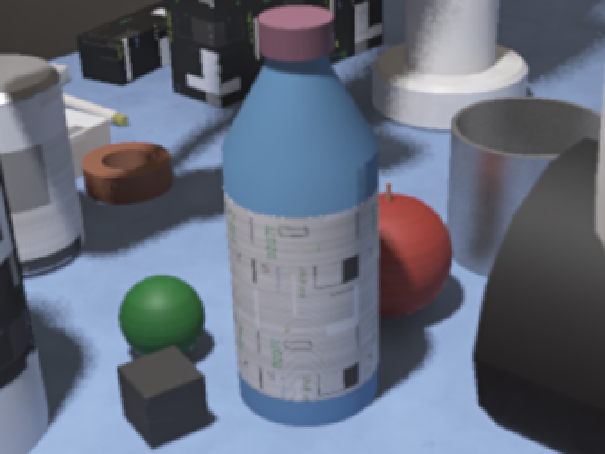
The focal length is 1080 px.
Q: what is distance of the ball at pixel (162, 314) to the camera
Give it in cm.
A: 51
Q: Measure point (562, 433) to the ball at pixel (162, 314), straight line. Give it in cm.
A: 27
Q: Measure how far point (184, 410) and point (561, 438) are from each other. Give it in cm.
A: 23
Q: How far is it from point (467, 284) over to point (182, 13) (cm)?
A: 36
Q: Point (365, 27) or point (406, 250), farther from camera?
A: point (365, 27)
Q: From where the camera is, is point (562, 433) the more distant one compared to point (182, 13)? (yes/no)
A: No.
